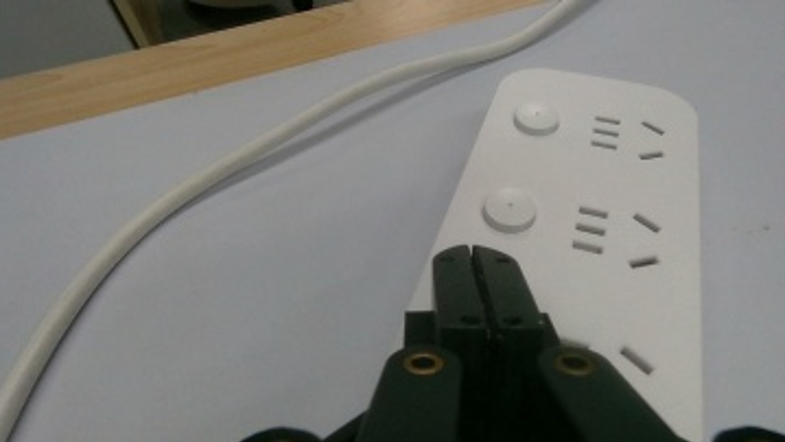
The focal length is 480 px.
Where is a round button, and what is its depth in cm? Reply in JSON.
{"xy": [510, 211], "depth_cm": 12.9}
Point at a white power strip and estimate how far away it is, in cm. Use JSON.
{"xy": [578, 193], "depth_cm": 13.5}
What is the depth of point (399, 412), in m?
0.061
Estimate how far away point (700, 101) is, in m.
0.208
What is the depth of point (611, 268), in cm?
11.9
